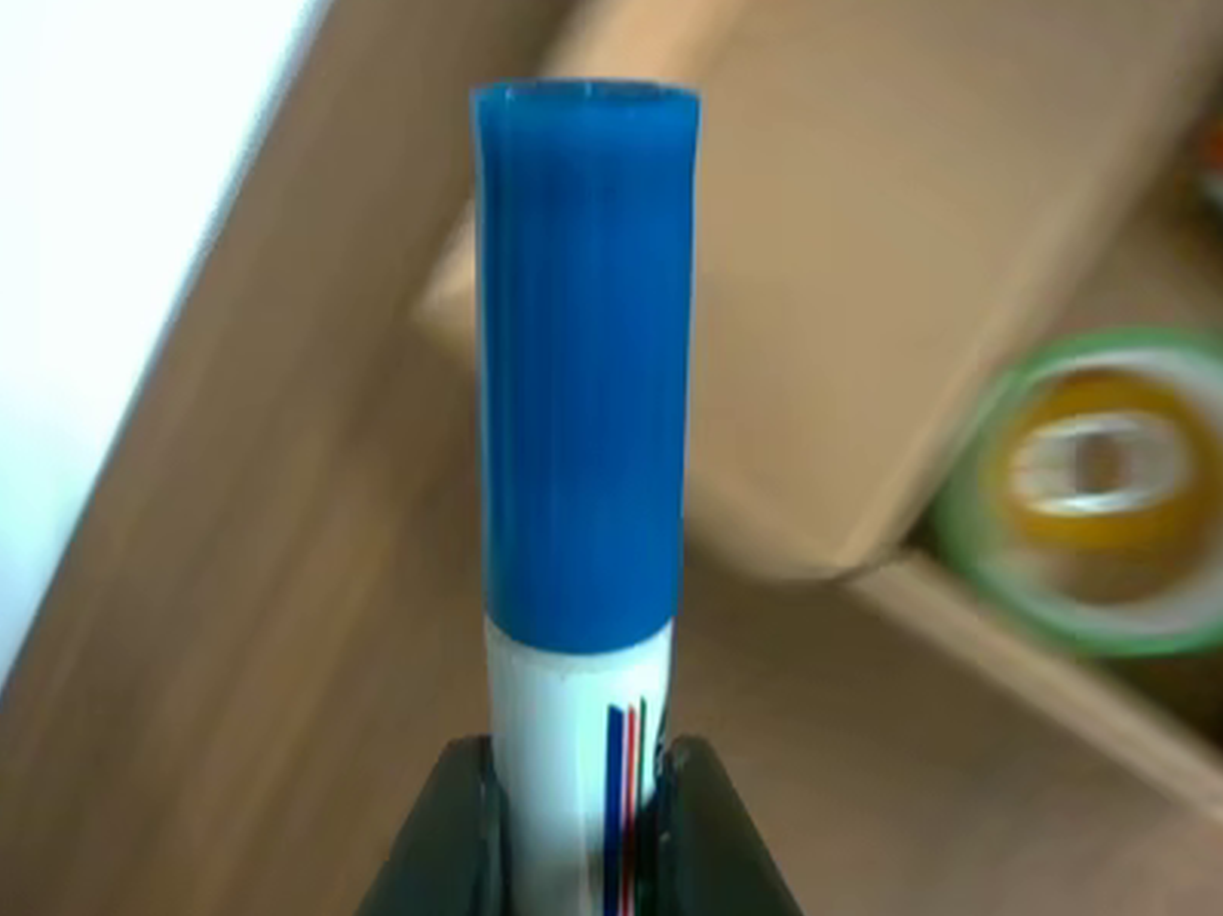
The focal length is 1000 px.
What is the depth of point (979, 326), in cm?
33.2
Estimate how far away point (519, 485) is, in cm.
7.3
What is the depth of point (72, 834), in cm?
45.5
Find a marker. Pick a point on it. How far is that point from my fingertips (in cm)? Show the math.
Where the fingertips would meet: pixel (577, 787), depth ≈ 9.5 cm
Marker: pixel (580, 139), depth ≈ 6.3 cm
Forward = object depth - fingertip depth = 6.3 - 9.5 = -3.2 cm
Right of the fingertips ≈ 0.1 cm
Down from the fingertips ≈ -5.2 cm
Straight-line distance = √(forward² + right² + down²) = √((-3.2)² + 0.1² + (-5.2)²) = 6.1 cm
